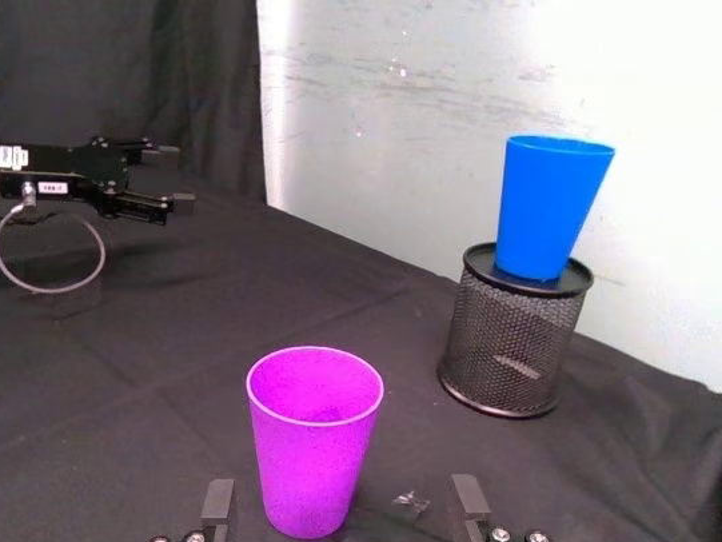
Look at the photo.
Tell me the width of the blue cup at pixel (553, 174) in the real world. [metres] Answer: 0.050 metres.
